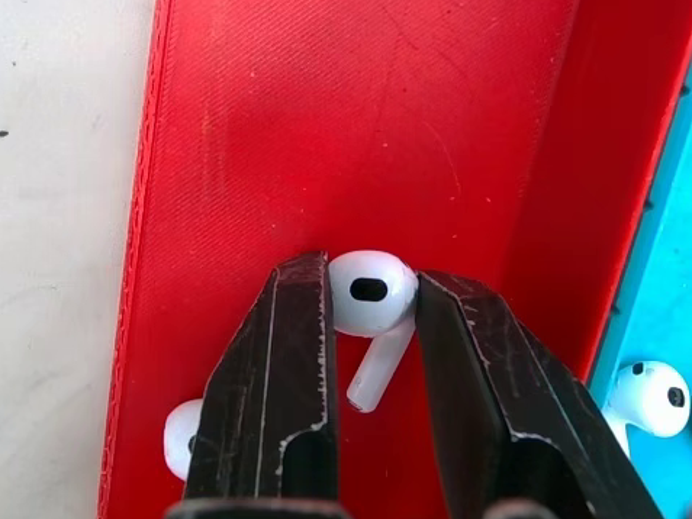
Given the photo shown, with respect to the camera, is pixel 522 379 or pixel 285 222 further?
pixel 285 222

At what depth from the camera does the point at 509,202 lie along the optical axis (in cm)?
11.3

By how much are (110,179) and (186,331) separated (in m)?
0.03

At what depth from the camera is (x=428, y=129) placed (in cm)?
10.7

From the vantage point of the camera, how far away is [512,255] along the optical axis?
0.378 ft

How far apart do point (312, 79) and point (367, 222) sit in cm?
2.8

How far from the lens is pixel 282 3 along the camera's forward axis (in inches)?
3.79

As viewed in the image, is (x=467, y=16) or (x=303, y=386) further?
(x=467, y=16)

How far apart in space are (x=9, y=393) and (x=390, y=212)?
8.0 centimetres

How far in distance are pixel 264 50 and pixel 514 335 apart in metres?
0.06

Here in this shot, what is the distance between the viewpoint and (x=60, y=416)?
110mm

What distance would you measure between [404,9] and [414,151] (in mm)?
25

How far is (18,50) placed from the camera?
0.303ft

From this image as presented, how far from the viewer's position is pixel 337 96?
0.335 ft

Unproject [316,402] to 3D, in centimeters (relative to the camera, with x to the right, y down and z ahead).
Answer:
(-0.3, 1.5, 6.2)

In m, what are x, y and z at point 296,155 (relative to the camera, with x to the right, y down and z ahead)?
(-0.009, -0.019, 0.103)

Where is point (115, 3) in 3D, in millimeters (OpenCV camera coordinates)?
(-38, -43, 93)

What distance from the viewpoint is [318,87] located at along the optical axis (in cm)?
10.1

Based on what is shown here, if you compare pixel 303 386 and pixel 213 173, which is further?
pixel 213 173

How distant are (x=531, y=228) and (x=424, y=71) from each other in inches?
1.44

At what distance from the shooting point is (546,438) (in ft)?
0.20
